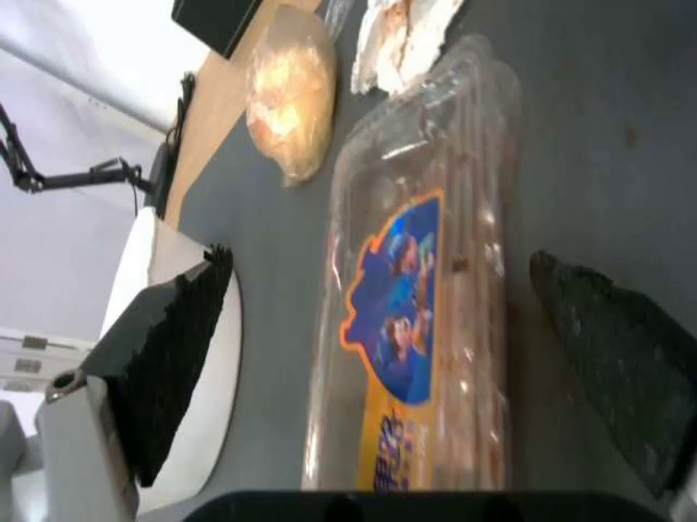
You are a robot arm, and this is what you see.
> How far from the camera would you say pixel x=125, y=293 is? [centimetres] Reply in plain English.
The camera is separated from pixel x=125, y=293 by 39.8 centimetres.
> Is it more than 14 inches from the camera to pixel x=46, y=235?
yes
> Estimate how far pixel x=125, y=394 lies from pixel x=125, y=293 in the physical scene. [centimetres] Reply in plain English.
A straight line from pixel x=125, y=293 to pixel x=125, y=394 would be 38.7 centimetres long.
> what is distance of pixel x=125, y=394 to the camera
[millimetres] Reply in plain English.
Pixel x=125, y=394 lies at roughly 72 millimetres from the camera.
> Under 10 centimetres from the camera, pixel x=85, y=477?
yes
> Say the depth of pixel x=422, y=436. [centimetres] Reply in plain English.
The distance from the camera to pixel x=422, y=436 is 13.3 centimetres.
